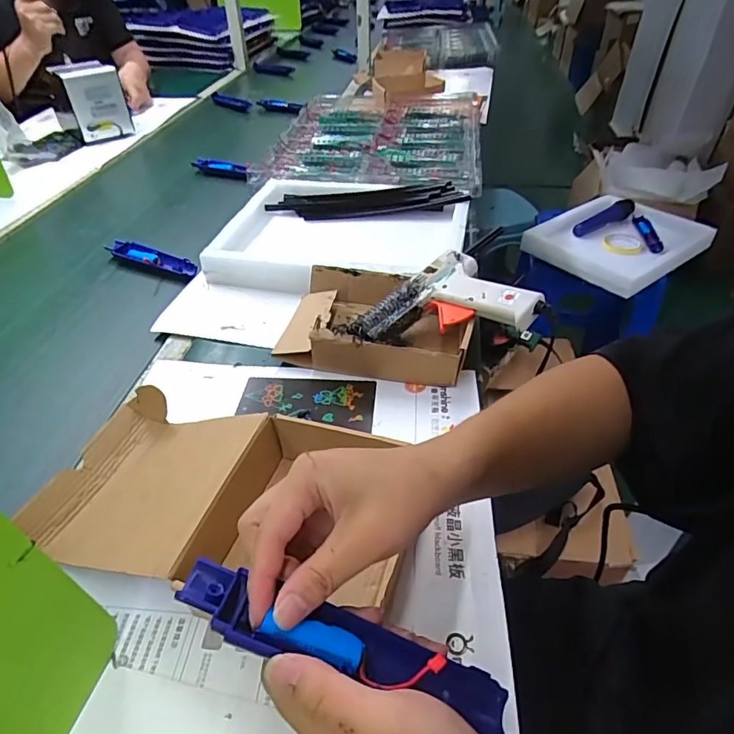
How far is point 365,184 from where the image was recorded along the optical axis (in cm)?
82.5

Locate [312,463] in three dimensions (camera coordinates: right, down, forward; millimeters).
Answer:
(-29, 52, 266)

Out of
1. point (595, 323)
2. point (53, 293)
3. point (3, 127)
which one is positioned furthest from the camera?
point (595, 323)

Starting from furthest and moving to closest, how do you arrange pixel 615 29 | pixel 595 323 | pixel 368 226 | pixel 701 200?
pixel 615 29
pixel 701 200
pixel 595 323
pixel 368 226

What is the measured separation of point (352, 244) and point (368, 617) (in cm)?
68.8

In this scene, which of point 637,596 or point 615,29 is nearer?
point 637,596

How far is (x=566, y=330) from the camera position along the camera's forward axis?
144.1 cm

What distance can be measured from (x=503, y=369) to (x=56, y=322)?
80.8 centimetres

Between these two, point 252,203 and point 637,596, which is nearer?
point 637,596

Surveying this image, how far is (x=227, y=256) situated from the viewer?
0.668 meters

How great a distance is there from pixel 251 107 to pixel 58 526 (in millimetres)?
1196

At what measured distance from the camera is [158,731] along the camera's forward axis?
310 mm

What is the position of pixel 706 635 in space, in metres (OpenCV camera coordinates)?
(0.256, 0.202, 0.374)

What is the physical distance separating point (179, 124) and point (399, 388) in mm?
996

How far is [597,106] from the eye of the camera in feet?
7.353

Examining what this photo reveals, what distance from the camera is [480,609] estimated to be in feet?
1.178

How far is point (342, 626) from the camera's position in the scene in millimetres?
248

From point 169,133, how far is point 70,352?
74.5 centimetres

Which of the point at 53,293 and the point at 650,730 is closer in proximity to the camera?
the point at 650,730

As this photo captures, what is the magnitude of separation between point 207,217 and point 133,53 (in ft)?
2.400

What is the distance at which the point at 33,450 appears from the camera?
20.74 inches

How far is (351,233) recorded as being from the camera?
0.825 m

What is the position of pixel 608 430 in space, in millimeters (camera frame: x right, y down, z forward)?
(168, 44, 348)
